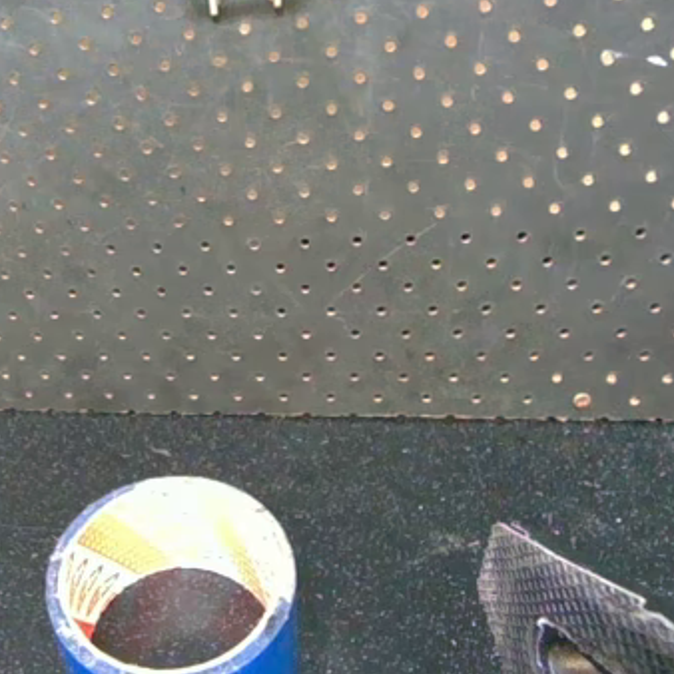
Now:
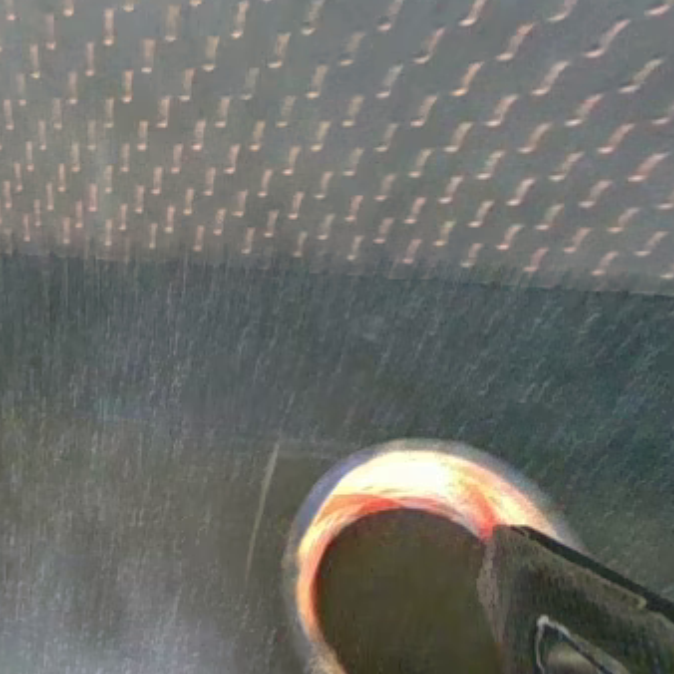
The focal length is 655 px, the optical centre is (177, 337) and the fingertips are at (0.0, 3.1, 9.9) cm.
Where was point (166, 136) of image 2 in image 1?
[5, 302]
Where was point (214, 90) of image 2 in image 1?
[40, 268]
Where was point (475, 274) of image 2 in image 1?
[246, 408]
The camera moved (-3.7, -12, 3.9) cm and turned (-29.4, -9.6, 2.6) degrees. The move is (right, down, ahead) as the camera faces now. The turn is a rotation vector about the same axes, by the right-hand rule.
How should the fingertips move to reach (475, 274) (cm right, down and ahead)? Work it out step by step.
Match in image 1: (246, 408)
Lens distortion: small
With the camera's turn undone = (246, 408) rotated by (29.4, 9.6, -2.6) degrees = (369, 45)
Disparity in y = 45 - 274 = -229 px
Pixels from centre = 45 - 337 = -292 px
Depth = (focal length * move down - pixels from centre * move ahead) / disparity = (655 * (-12) - (-292) * 3.9) / (-229) = (-7860 - (-1138.8)) / (-229) = -6721.2 / (-229) = 29.4 cm
Right of the camera = (x - centre x) * depth / focal length = (475 - 177) * 29.4 / 655 = 13.4 cm
Down from the camera = (y - centre y) * depth / focal length = (274 - 337) * 29.4 / 655 = -2.8 cm
Offset = (right, down, depth) - fingertips = (13.4, -2.8, 29.4) - (0.0, 3.1, 9.9) = (13.4, -5.9, 19.5) cm
Would closing now pinch that exact spot? no
